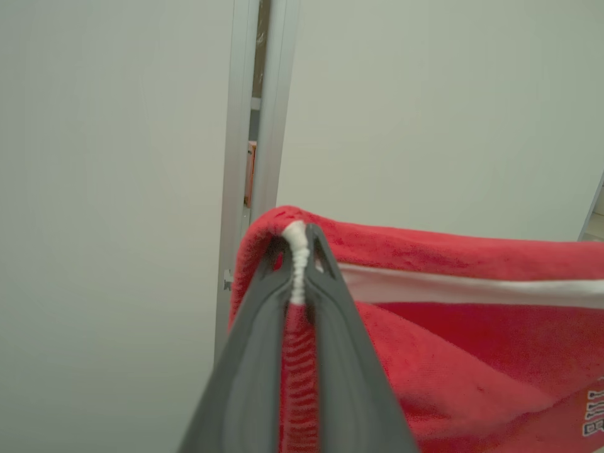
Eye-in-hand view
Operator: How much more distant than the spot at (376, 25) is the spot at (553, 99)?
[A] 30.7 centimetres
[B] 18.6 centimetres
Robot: [B] 18.6 centimetres
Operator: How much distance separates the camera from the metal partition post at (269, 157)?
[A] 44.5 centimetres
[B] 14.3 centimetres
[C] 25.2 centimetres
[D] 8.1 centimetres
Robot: [A] 44.5 centimetres
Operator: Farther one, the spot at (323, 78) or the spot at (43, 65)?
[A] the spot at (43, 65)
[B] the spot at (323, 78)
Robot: [B] the spot at (323, 78)
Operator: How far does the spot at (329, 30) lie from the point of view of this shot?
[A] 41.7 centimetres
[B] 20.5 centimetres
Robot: [A] 41.7 centimetres
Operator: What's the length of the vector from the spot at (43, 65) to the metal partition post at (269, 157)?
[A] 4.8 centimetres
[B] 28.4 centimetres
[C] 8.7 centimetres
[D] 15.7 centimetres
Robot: [B] 28.4 centimetres
